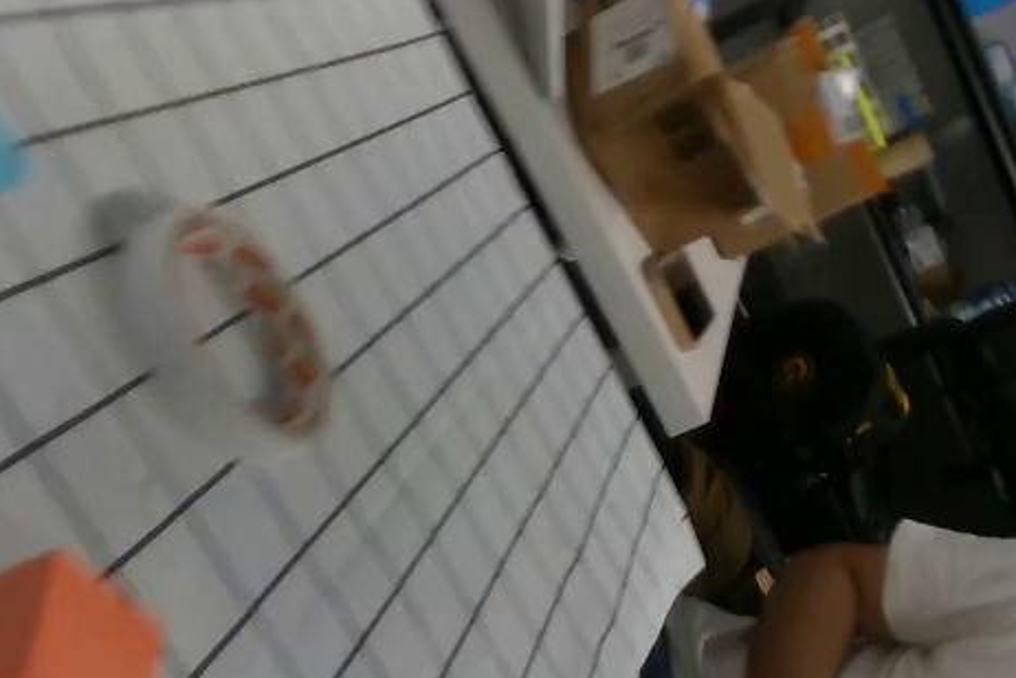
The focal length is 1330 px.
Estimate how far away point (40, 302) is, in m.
0.405
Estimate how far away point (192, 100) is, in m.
0.549
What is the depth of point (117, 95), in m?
0.498
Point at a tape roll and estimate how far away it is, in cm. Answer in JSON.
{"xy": [188, 254], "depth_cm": 48.0}
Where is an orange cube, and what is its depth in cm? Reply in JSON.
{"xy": [47, 657], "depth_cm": 28.9}
